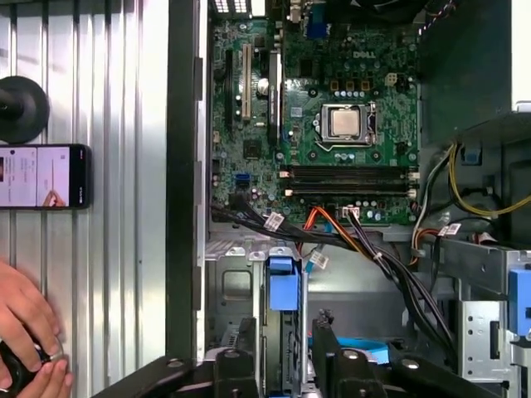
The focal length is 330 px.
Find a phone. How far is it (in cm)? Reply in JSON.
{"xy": [43, 177], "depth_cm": 39.3}
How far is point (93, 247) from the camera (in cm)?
40.5
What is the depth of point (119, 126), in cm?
40.6
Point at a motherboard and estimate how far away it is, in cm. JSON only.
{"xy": [316, 99], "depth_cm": 38.8}
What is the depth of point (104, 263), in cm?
40.5
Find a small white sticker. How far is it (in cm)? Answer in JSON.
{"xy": [275, 219], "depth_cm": 31.5}
